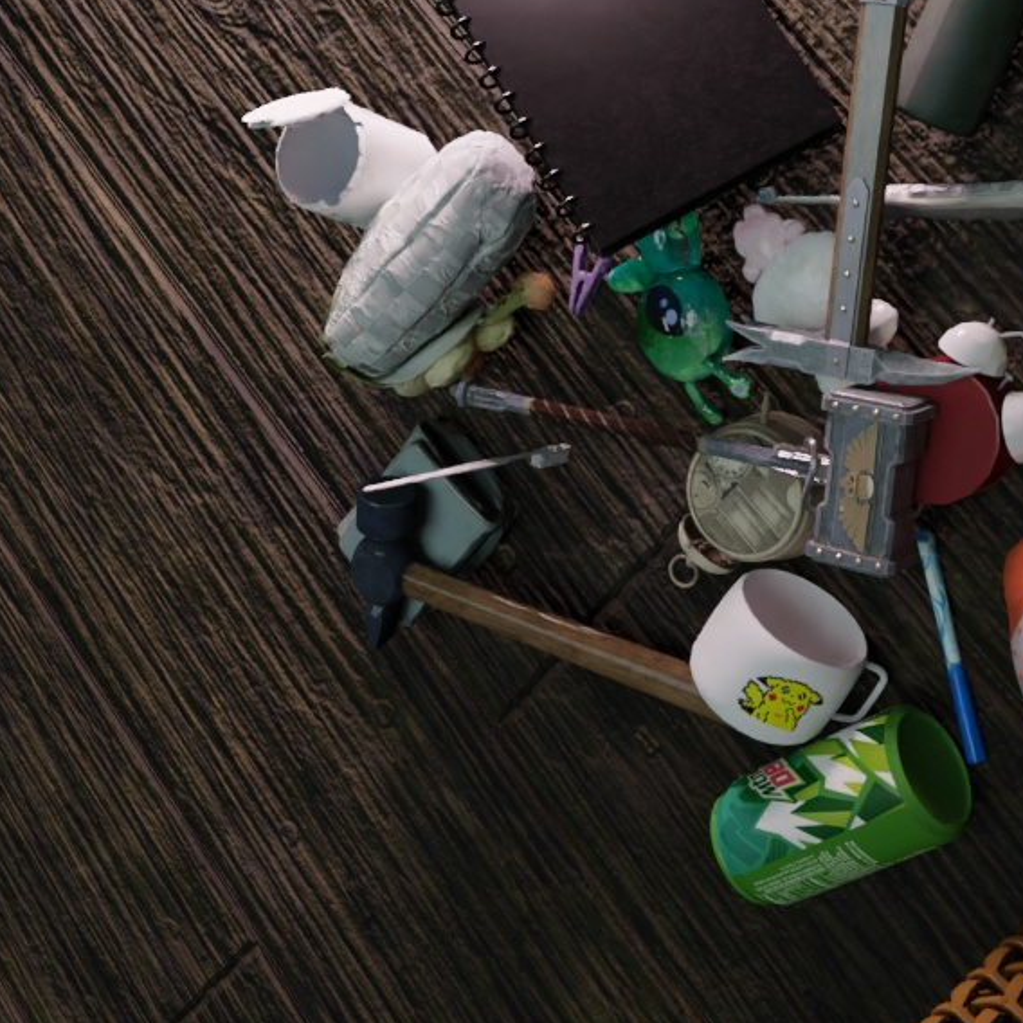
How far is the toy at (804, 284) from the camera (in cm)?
98.8
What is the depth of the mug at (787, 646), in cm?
99.8
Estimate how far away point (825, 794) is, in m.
0.95
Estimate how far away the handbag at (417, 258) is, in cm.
108.9
